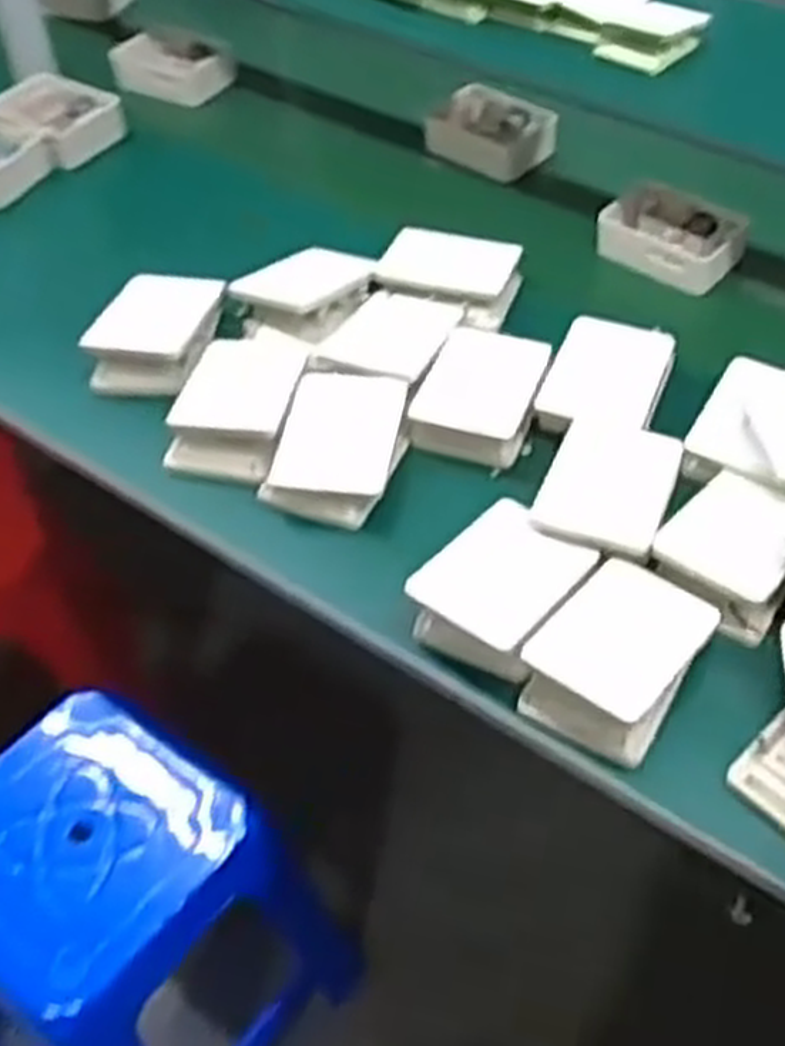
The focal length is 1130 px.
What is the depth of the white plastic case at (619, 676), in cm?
85.8
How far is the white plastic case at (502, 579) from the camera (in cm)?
90.5
